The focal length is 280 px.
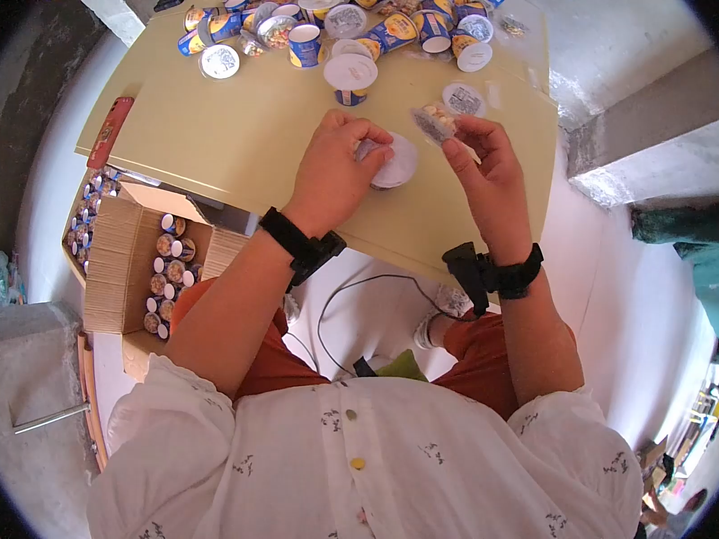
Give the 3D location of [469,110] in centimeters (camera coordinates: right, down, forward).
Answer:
(16.3, -23.4, 33.5)

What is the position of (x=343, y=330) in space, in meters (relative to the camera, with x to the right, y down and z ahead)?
(-0.047, 0.175, 0.777)

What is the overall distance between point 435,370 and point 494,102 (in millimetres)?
718

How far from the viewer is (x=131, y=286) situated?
1.948ft

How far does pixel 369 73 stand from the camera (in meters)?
0.30

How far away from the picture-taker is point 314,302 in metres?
0.78

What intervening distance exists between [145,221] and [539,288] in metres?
0.92

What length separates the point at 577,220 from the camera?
835 millimetres

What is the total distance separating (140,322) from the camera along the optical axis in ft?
2.09

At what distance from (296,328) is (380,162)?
0.60 meters

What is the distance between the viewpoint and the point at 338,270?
782 millimetres

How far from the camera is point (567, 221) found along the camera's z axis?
32.45 inches

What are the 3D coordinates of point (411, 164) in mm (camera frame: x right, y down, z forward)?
(60, -122, 302)

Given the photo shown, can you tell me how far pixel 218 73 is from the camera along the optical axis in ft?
1.11

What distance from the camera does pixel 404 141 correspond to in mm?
298
